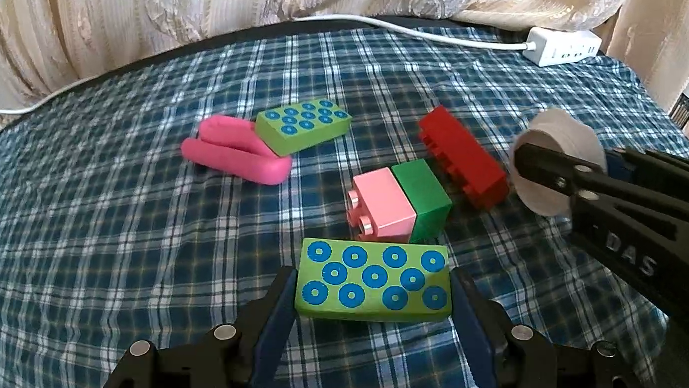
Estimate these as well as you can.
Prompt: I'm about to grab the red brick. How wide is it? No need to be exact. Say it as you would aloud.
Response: twenty-six millimetres

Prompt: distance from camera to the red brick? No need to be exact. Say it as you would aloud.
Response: one hundred sixty-three millimetres

